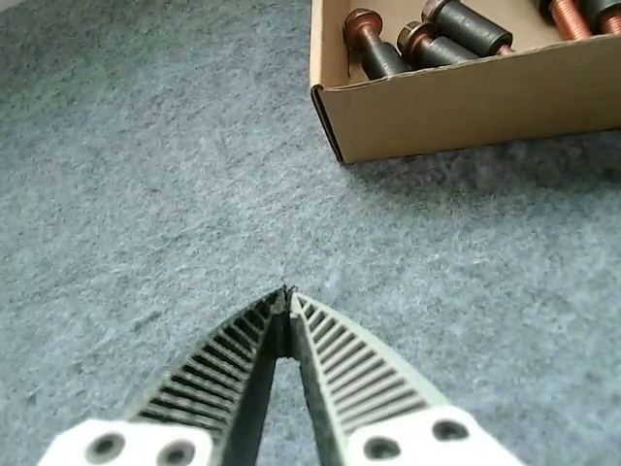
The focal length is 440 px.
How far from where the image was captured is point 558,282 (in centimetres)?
16.0

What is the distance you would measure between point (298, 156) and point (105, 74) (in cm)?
16.9

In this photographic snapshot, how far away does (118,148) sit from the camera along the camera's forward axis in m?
0.262

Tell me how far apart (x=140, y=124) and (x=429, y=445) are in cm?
25.0

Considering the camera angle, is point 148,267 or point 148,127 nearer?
point 148,267

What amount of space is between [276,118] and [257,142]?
0.055 ft

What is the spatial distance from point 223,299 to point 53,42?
27.5cm

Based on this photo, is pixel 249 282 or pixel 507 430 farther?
pixel 249 282

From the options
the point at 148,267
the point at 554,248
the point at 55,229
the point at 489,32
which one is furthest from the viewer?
the point at 55,229

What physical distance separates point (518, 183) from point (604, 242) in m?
0.038

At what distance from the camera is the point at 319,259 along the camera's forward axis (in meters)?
0.191

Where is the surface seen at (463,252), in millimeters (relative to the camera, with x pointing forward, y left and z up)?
(175, -61, -8)

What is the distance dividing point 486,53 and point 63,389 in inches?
9.56

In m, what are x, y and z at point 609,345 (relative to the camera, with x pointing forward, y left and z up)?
(0.147, -0.101, -0.038)

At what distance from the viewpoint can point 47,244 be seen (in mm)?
245

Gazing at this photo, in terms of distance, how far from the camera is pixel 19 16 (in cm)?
37.1

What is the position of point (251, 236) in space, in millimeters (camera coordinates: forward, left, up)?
(207, 28, -2)

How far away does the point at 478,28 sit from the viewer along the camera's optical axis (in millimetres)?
194

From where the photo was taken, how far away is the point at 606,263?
0.158 metres

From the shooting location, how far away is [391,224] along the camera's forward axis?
0.619 feet

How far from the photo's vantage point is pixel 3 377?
0.215 m

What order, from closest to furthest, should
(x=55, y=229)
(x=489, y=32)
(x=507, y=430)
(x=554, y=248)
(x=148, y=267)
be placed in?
(x=507, y=430) < (x=554, y=248) < (x=489, y=32) < (x=148, y=267) < (x=55, y=229)

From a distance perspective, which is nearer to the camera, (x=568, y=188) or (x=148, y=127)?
(x=568, y=188)
